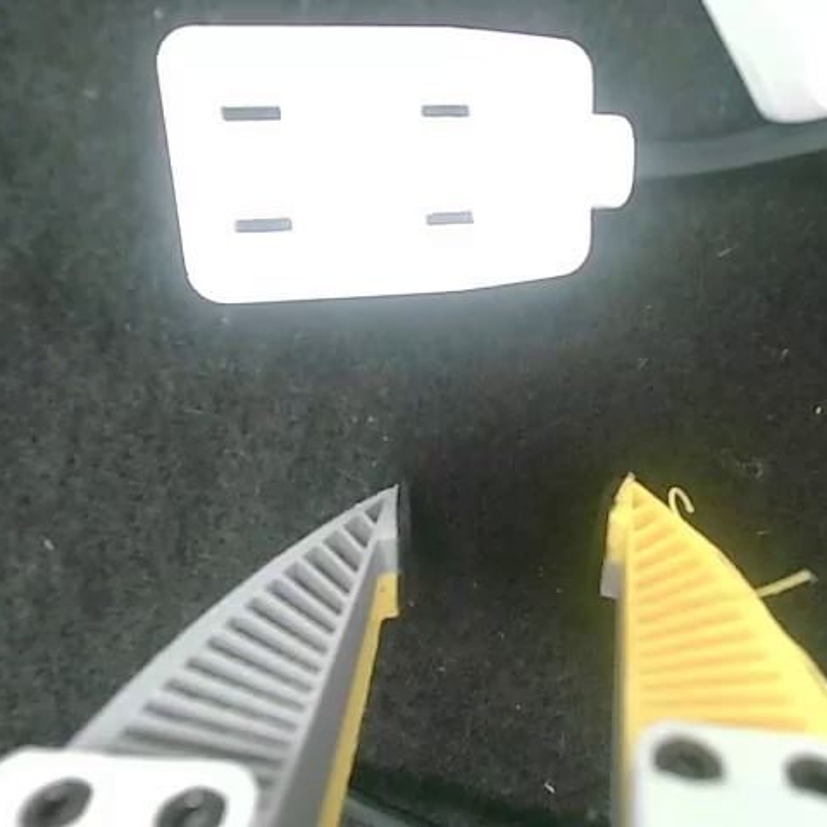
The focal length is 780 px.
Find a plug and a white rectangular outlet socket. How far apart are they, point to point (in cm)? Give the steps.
Plug: pixel (350, 159), depth: about 8.8 cm
White rectangular outlet socket: pixel (814, 59), depth: about 9.2 cm
Difference across the image: about 5.5 cm
Depth difference = 9.2 - 8.8 = 0.4 cm
Total distance = sqrt(difference across the image^2 + depth difference^2) = sqrt(5.5^2 + 0.4^2) = 5.5 cm
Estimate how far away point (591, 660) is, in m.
0.133
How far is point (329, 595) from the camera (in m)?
0.100
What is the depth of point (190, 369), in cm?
11.4
